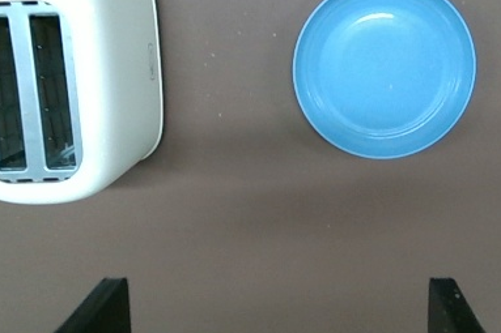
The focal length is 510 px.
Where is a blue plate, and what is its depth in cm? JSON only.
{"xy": [385, 64], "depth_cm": 56.7}
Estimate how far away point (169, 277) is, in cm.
61.5
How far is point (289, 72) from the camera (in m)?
0.57
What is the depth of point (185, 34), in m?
0.57
